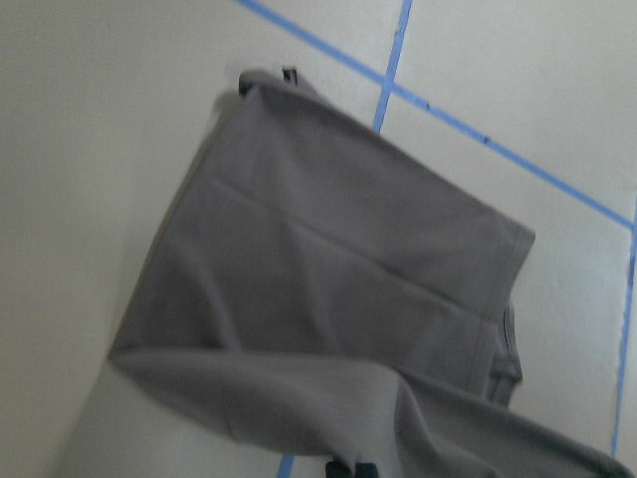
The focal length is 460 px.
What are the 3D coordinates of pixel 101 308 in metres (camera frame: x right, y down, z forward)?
(-0.150, 0.046, 0.318)

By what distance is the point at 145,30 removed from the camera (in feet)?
1.14

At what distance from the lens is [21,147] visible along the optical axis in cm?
30.5

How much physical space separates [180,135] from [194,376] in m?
0.18

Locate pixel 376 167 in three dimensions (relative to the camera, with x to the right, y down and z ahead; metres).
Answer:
(0.053, -0.068, 0.425)

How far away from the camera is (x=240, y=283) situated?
35.9cm

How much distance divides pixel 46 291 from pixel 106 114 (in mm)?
130

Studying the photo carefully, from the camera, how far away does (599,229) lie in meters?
0.56

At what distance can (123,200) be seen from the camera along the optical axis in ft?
1.08

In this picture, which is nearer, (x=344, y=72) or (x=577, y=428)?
(x=344, y=72)

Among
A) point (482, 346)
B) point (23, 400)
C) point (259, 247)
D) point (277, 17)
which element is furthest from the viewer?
point (482, 346)

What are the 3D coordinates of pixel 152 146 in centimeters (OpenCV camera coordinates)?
(-12.3, -7.0, 34.2)

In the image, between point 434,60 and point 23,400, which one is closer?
point 23,400

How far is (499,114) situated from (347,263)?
0.25m

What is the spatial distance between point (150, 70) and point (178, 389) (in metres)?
0.23

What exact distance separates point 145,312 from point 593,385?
0.49 meters

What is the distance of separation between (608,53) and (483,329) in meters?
0.42

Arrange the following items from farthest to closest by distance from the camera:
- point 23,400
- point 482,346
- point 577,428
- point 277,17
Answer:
point 577,428 → point 482,346 → point 277,17 → point 23,400

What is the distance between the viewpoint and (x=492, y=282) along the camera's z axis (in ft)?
1.55

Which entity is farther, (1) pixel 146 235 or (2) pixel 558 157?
(2) pixel 558 157

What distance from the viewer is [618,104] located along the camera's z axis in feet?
1.97

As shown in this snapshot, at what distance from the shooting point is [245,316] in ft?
1.17

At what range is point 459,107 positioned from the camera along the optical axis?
478 millimetres
